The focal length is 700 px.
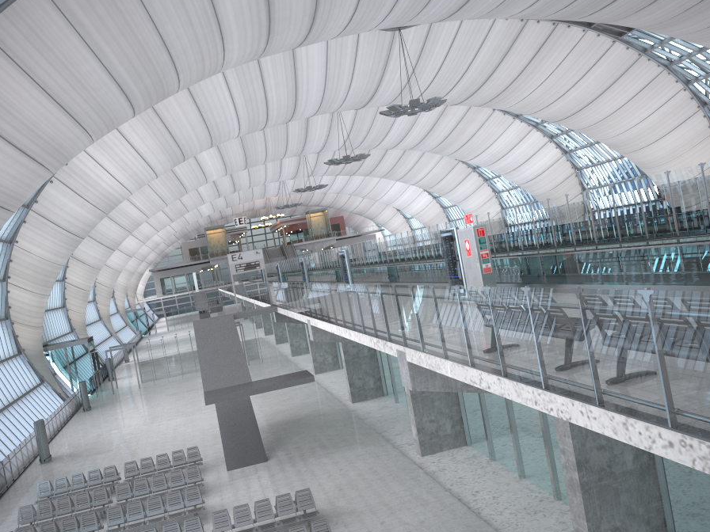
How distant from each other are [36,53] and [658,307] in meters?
22.2

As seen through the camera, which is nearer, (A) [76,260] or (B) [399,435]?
(B) [399,435]

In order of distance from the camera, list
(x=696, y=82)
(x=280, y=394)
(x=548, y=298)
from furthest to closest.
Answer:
(x=696, y=82) > (x=280, y=394) > (x=548, y=298)

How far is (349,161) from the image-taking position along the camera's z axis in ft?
194

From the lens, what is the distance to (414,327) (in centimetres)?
1107

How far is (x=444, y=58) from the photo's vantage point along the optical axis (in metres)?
45.1

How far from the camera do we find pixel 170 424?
3424 cm

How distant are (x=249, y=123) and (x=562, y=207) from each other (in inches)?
1236

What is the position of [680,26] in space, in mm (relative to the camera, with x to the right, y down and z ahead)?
(16778, -12363, 36105)

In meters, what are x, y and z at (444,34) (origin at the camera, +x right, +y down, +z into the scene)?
(5.48, -14.24, 43.00)

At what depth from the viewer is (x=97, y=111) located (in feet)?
85.7

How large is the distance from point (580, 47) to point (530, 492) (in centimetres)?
3580

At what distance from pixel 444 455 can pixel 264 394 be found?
17505 mm

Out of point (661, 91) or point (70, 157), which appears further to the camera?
point (661, 91)

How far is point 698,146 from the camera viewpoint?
169 ft

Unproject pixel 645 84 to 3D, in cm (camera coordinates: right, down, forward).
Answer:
(2002, -1254, 4831)

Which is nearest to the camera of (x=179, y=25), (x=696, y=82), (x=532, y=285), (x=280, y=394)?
(x=532, y=285)

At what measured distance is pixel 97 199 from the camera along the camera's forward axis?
140 ft

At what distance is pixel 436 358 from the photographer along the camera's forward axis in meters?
10.4

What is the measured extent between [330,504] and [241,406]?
9870 mm

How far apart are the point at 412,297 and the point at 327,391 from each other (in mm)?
25910

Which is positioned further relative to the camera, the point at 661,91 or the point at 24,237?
the point at 661,91

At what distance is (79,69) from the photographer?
2371 centimetres
